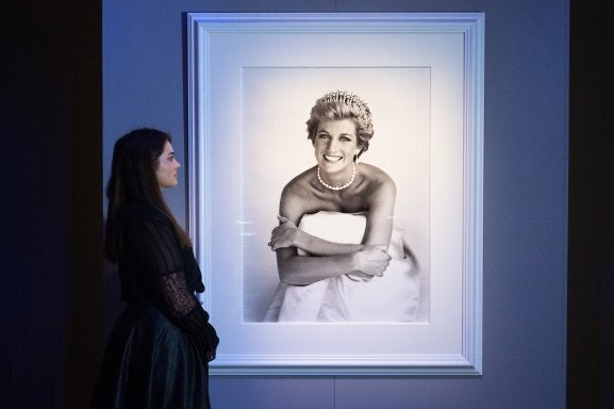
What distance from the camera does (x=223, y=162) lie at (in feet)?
10.1

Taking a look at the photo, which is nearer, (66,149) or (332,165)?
(332,165)

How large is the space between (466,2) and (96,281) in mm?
2563

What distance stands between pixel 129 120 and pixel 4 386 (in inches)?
78.3

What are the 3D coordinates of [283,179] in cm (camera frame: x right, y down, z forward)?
(-11, -12, 308)

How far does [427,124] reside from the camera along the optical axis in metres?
3.06

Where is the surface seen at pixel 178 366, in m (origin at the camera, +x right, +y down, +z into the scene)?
(-0.49, 0.62, 2.54)

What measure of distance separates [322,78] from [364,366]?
4.39 feet

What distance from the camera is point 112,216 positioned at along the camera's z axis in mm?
2597

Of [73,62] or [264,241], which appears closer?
[264,241]

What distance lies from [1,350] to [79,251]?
0.76m

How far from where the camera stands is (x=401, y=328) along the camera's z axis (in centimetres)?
307

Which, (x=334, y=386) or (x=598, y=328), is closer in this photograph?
(x=334, y=386)

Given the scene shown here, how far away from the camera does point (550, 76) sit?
3.05 metres

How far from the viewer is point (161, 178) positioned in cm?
273

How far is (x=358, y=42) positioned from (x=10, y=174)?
2.26 m

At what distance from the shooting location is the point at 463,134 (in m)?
3.05

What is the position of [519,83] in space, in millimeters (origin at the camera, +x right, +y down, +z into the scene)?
(970, -551, 3055)

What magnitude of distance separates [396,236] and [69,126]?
6.93 ft

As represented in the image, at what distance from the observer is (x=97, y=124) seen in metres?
3.94

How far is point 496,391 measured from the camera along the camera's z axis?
3.09m
